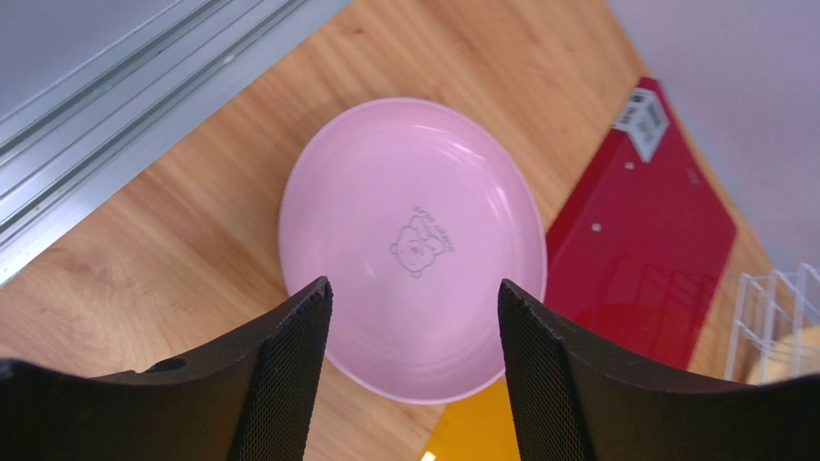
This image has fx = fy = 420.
1. Looking at this frame, how far are the fingertips from the pink plate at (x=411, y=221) (cm)?
15.5 centimetres away.
